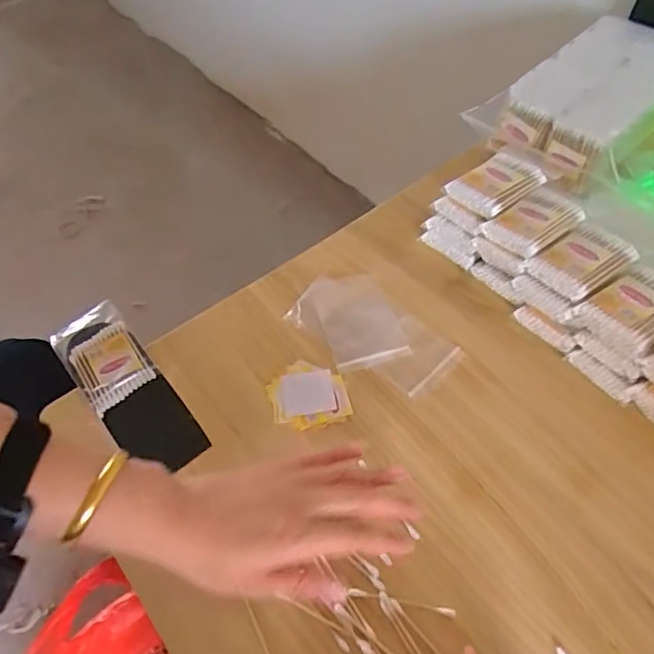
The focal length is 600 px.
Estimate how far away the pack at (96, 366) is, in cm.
53.6
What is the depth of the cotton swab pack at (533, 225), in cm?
52.6
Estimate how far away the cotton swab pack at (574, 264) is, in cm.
49.7
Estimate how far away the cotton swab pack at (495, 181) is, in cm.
55.4
